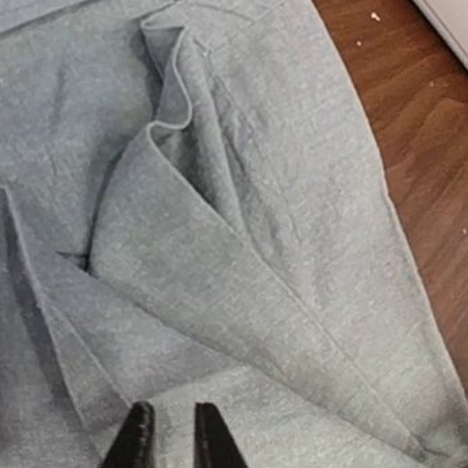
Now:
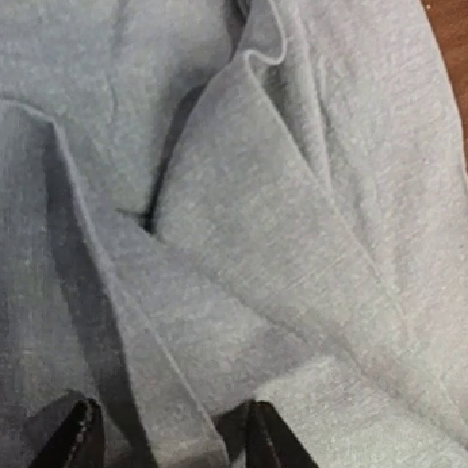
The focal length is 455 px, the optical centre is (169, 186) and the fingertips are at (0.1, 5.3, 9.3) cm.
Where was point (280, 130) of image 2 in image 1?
[182, 184]
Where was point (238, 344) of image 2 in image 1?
[161, 355]
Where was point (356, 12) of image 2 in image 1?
[268, 67]
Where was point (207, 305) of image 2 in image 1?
[128, 322]
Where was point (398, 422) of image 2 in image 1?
[314, 420]
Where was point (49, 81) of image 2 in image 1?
[2, 156]
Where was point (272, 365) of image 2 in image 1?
[191, 372]
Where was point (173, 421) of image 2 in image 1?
[101, 408]
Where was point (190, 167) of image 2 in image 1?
[113, 217]
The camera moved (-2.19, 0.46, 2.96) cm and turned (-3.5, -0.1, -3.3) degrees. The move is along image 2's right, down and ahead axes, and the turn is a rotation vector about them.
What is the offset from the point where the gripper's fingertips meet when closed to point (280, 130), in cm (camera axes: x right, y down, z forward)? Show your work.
Same point in image 1: (182, 184)
Lens distortion: small
With the camera's turn undone = (182, 184) rotated by (3.5, 0.1, 3.3) degrees = (184, 157)
Parallax in x = 184 - 280 = -96 px
Pixels from centre = 184 - 169 = 15 px
Depth = (focal length × move right - pixels from centre × move ahead) / parallax = (455 × (-2.19) - 15 × 2.96) / (-96) = (-996.45 - 44.4) / (-96) = -1040.85 / (-96) = 10.8 cm
Right of the camera = (x - centre x) × depth / focal length = (280 - 169) × 10.8 / 455 = 2.6 cm
Down from the camera = (y - centre y) × depth / focal length = (130 - 186) × 10.8 / 455 = -1.3 cm
From the fingertips = (right, down, depth) - fingertips = (2.6, -1.3, 10.8) - (0.1, 5.3, 9.3) = (2.5, -6.6, 1.5) cm
Between the fingers? no
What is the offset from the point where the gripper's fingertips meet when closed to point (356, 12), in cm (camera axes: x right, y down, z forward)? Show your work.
Same point in image 1: (268, 67)
Lens distortion: too large to triangulate
Estimated depth ≈ 14.0 cm
Right of the camera ≈ 6.4 cm
Down from the camera ≈ -6.0 cm
From the fingertips = (right, down, depth) - fingertips = (6.4, -6.0, 14.0) - (0.1, 5.3, 9.3) = (6.3, -11.3, 4.7) cm
Between the fingers? no
